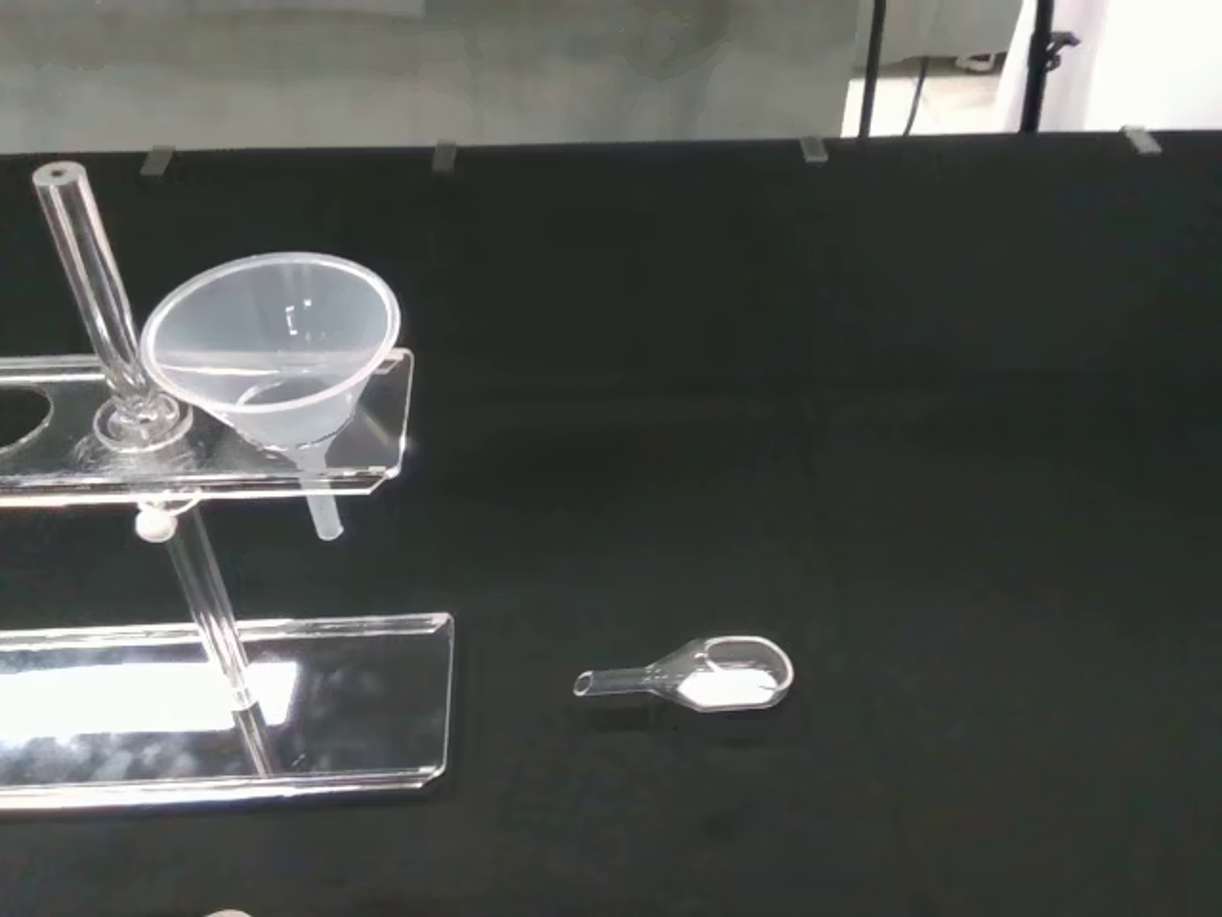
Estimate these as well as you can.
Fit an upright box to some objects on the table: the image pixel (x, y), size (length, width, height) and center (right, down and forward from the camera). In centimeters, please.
clear glass scoop: [722, 673]; [10.4, 2.9, 2.1]; [3.6, 10.8, 56.5] cm

